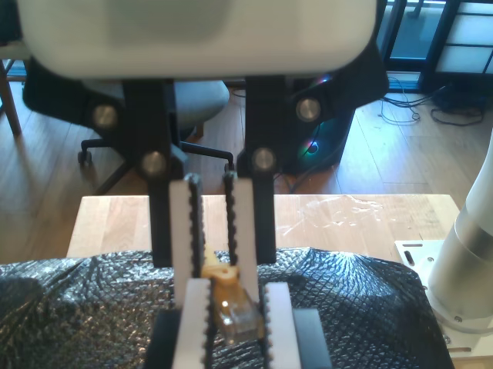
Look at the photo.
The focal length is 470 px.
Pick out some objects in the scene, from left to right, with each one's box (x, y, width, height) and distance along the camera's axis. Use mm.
1. black plastic sheet: [0, 249, 453, 120], 484 mm
2. gray office chair: [78, 81, 156, 114], 1390 mm

